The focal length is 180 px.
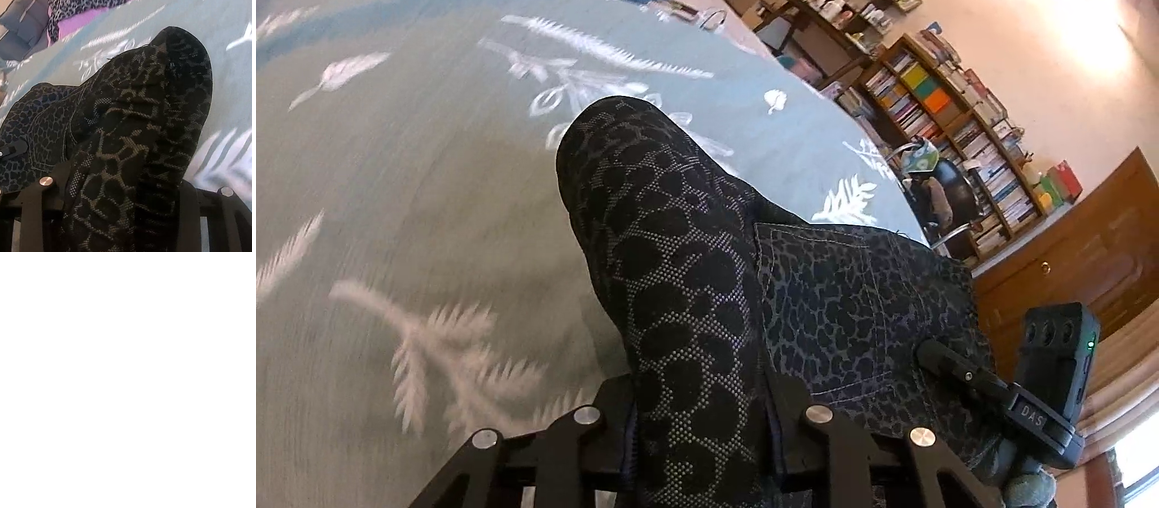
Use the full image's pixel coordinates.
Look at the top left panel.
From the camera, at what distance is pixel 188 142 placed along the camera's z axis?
97 millimetres

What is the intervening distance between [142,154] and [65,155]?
0.102m

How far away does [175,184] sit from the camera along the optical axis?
0.085m

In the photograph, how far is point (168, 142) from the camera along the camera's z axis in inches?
3.76

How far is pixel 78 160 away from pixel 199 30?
0.349 metres

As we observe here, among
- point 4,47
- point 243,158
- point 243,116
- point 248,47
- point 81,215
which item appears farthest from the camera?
point 4,47

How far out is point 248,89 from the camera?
19.4cm

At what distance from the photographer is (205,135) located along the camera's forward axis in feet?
0.663

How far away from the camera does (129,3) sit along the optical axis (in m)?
0.506

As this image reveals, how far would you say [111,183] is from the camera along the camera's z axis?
0.071 meters

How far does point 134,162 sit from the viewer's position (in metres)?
0.075

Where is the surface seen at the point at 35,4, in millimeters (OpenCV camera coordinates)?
(-804, -1077, 1155)

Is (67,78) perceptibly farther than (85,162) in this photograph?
Yes

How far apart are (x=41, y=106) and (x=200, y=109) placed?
7.71 inches

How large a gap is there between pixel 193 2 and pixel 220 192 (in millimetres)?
457

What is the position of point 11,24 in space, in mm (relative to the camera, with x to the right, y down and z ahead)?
(-869, -758, 980)

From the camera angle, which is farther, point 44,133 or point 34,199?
point 44,133
